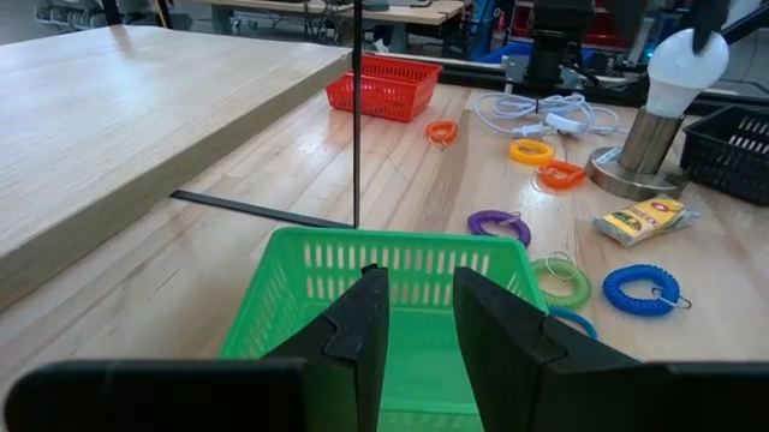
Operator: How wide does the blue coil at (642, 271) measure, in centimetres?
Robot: 5.5
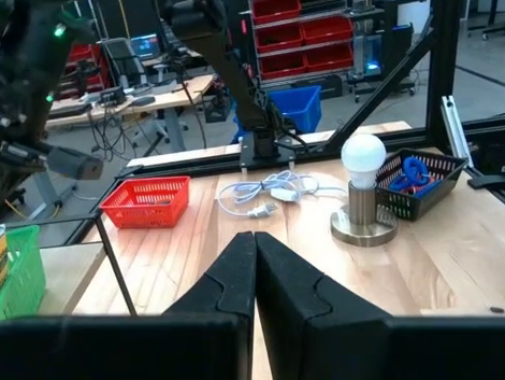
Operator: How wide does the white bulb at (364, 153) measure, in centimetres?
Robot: 5.3
